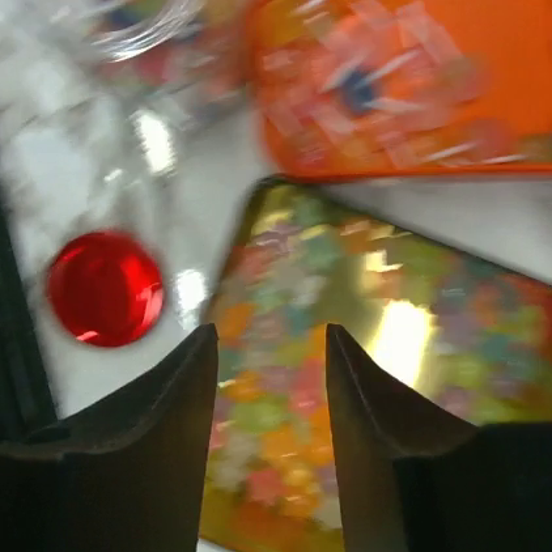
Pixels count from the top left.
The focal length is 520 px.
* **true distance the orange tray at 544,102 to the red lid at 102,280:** 246 mm
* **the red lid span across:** 64 mm
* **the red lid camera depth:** 276 mm
